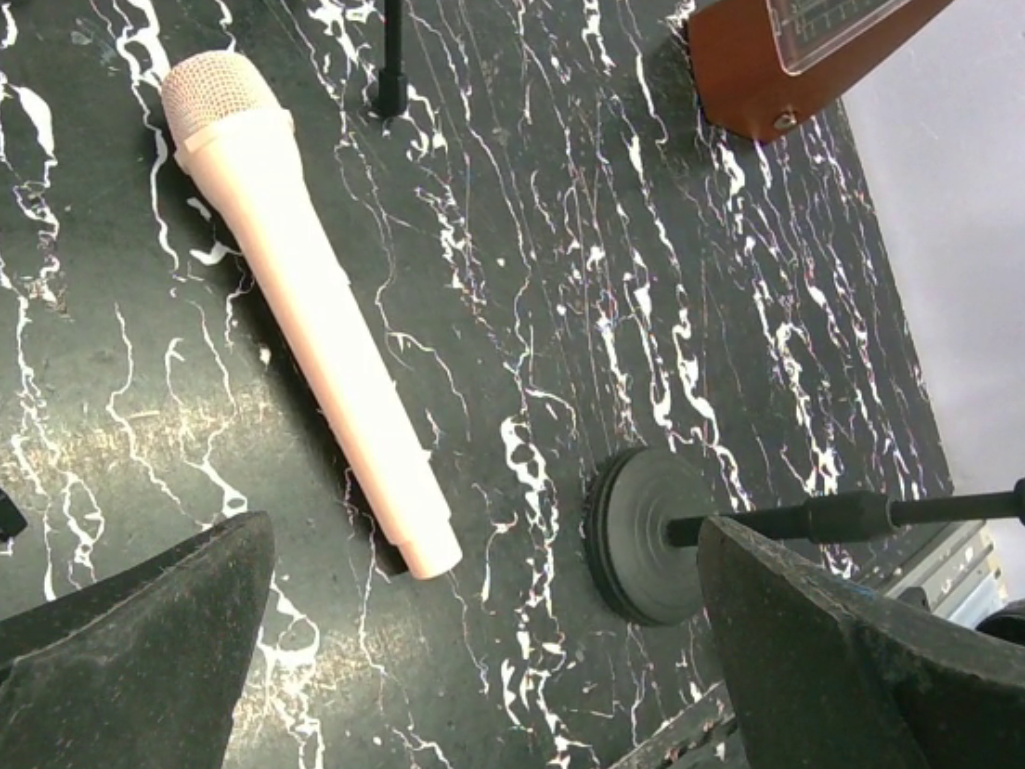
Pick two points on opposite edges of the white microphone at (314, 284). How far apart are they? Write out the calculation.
Real span ≈ 22.5 cm
Edge pixels: (189, 58), (456, 539)
Span in pixels = √((456 - 189)² + (539 - 58)²) = 550 px
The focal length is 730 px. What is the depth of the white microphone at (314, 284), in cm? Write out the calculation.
Distance = focal length · real span / span in pixels = 730 · 22.5 / 550 = 29.9 cm
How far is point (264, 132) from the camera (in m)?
0.285
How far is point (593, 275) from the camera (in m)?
0.461
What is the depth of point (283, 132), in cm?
29.2
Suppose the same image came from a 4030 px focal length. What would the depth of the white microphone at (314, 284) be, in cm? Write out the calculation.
Distance = focal length · real span / span in pixels = 4030 · 22.5 / 550 = 164.9 cm
